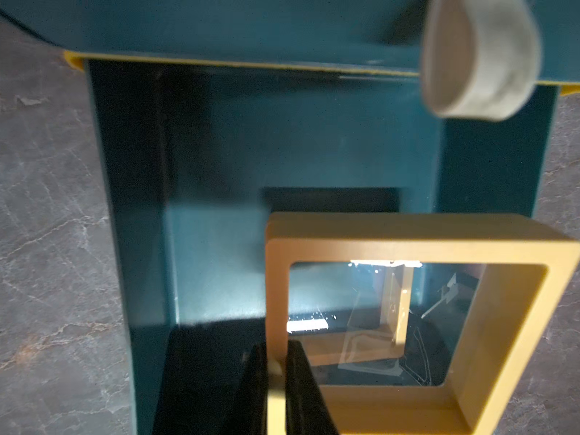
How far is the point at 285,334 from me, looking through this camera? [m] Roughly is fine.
approximately 0.08 metres

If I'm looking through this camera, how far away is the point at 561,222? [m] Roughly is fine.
approximately 0.20 metres

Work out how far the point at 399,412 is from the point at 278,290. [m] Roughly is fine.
approximately 0.08 metres

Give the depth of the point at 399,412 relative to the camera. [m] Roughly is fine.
approximately 0.11 metres

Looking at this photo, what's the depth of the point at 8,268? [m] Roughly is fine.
approximately 0.13 metres

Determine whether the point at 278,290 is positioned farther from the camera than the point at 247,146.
no

